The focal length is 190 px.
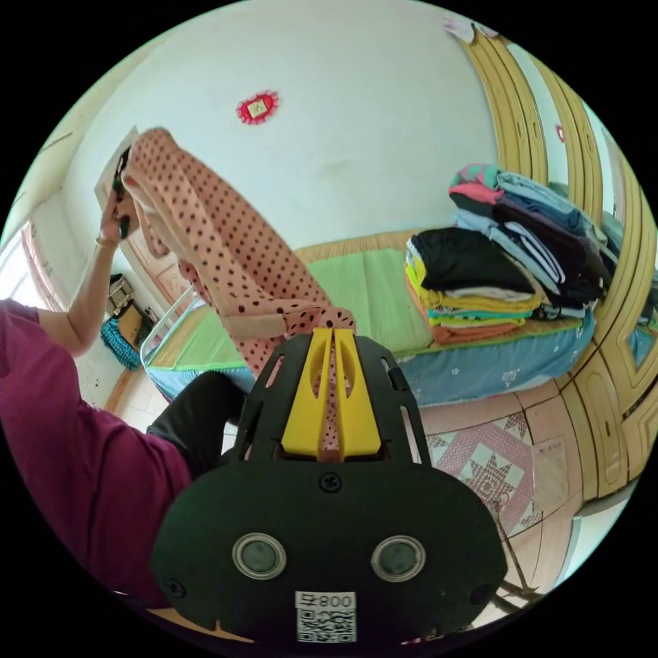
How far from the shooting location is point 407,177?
118.8 cm

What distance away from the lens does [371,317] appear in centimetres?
89.3

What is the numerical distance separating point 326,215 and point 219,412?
5.714 ft

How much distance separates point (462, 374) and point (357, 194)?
5.168 feet

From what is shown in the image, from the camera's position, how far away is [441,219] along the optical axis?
53.31 inches

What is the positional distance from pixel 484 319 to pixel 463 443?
86.1 centimetres

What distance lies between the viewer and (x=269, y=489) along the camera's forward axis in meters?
0.042

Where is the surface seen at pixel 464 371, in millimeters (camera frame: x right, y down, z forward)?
(562, 159, 680)

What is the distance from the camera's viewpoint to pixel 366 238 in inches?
62.95

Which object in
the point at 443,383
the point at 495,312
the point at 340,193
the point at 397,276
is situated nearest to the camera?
the point at 495,312

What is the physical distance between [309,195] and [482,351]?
1763 millimetres

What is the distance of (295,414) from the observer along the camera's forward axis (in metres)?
0.069

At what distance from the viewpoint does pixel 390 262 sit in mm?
1193

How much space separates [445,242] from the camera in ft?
2.108

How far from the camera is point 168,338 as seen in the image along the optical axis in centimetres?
143.5

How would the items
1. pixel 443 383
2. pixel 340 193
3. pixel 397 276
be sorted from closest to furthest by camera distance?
pixel 443 383, pixel 397 276, pixel 340 193

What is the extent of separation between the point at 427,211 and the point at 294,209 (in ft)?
3.983

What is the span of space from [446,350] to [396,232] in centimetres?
130.3

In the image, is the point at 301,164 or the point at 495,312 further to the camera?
the point at 301,164

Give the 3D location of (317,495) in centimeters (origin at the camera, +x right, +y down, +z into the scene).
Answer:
(-0.4, 4.4, 4.1)

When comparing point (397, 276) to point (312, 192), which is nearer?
point (397, 276)

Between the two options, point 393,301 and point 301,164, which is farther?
point 301,164

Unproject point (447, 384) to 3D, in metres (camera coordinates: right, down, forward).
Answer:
(0.526, 0.229, 0.752)
